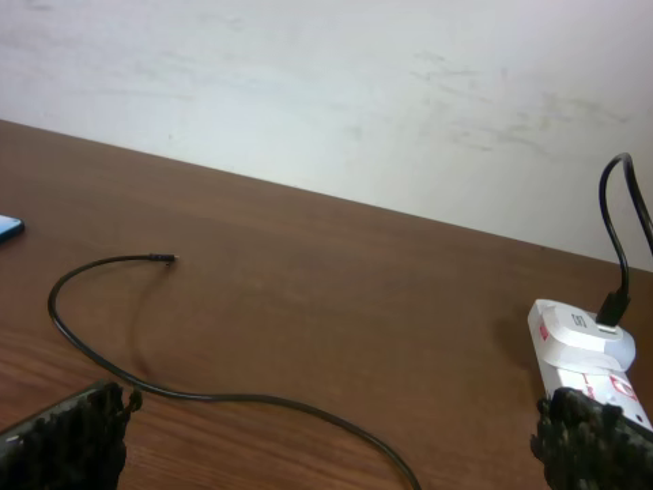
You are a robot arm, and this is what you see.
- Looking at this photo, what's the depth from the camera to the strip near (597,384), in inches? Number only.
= 13.0
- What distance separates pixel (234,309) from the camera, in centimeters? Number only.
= 38.6
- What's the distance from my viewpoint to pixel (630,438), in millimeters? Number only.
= 68
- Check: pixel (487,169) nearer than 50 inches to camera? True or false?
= true
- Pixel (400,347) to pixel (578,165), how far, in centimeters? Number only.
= 36.2
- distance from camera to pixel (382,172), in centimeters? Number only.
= 60.6
